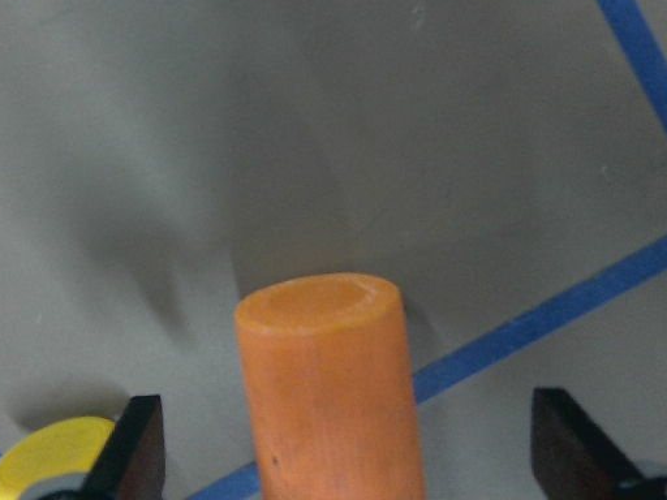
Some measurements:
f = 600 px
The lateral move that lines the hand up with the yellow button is 8 cm to the left.
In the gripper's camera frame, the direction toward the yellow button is down.
